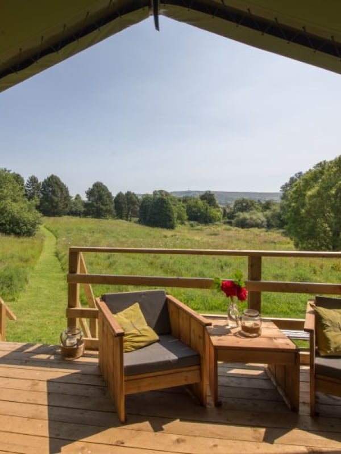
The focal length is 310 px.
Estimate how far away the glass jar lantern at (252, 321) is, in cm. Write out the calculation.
Edges: (250, 309), (250, 337)
Actual size ≈ 21.4 cm
Size in pixels = 337 − 309 = 28 px
Depth = focal length × actual size / size in pixels = 310 × 21.4 / 28 = 236.9 cm
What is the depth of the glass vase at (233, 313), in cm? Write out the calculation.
Edges: (232, 298), (234, 328)
Actual size ≈ 25.3 cm
Size in pixels = √((234 − 232)² + (328 − 298)²) = 30 px
Depth = focal length × actual size / size in pixels = 310 × 25.3 / 30 = 261.4 cm
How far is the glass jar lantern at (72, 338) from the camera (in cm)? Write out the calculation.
Edges: (60, 338), (82, 338)
Actual size ≈ 21.3 cm
Size in pixels = 82 − 60 = 22 px
Depth = focal length × actual size / size in pixels = 310 × 21.3 / 22 = 300.1 cm
